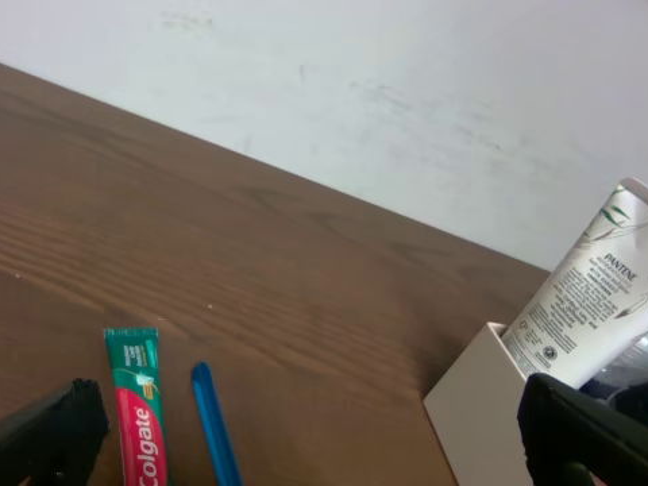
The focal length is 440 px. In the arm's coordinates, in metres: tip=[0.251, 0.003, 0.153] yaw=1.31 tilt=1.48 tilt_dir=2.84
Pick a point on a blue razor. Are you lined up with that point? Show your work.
Blue razor: pixel (213, 425)
Spot straight below the gripper: below the picture
Gap right in the picture ≈ 0.009 m
Gap up in the picture ≈ 0.103 m
Picture right, in the arm's axes = (cos(yaw), sin(yaw)) = (cos(1.31), sin(1.31)) = (0.258, 0.966)
Picture up, in the arm's axes = (-sin(yaw), cos(yaw)) = (-0.966, 0.258)
Move = gap right · picture right + gap up · picture up = 0.009 · (0.258, 0.966) + 0.103 · (-0.966, 0.258) = (-0.097, 0.035) m
New position = tip + move = (0.251, 0.003) + (-0.097, 0.035) = (0.154, 0.038) m
Length of the move = √((-0.097)² + 0.035²) = 0.103 m
Lined up (within 0.02 m)? 0.103 ≥ 0.02, so no
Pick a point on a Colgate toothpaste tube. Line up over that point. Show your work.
Colgate toothpaste tube: pixel (138, 419)
Spot straight below the gripper: below the picture
Gap right in the picture ≈ -0.034 m
Gap up in the picture ≈ 0.088 m
Picture right, in the arm's axes = (cos(yaw), sin(yaw)) = (cos(1.31), sin(1.31)) = (0.258, 0.966)
Picture up, in the arm's axes = (-sin(yaw), cos(yaw)) = (-0.966, 0.258)
Move = gap right · picture right + gap up · picture up = -0.034 · (0.258, 0.966) + 0.088 · (-0.966, 0.258) = (-0.094, -0.010) m
New position = tip + move = (0.251, 0.003) + (-0.094, -0.010) = (0.157, -0.007) m
Length of the move = √((-0.094)² + (-0.010)²) = 0.095 m
Lined up before moving (within 0.02 m)? 0.095 ≥ 0.02, so no
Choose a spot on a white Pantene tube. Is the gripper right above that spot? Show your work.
White Pantene tube: pixel (609, 289)
Spot straight below the gripper: below the picture
Gap right in the picture ≈ 0.199 m
Gap up in the picture ≈ 0.142 m
Picture right, in the arm's axes = (cos(yaw), sin(yaw)) = (cos(1.31), sin(1.31)) = (0.258, 0.966)
Picture up, in the arm's axes = (-sin(yaw), cos(yaw)) = (-0.966, 0.258)
Move = gap right · picture right + gap up · picture up = 0.199 · (0.258, 0.966) + 0.142 · (-0.966, 0.258) = (-0.086, 0.229) m
New position = tip + move = (0.251, 0.003) + (-0.086, 0.229) = (0.165, 0.232) m
Length of the move = √((-0.086)² + 0.229²) = 0.245 m
Lined up (within 0.02 m)? 0.245 ≥ 0.02, so no
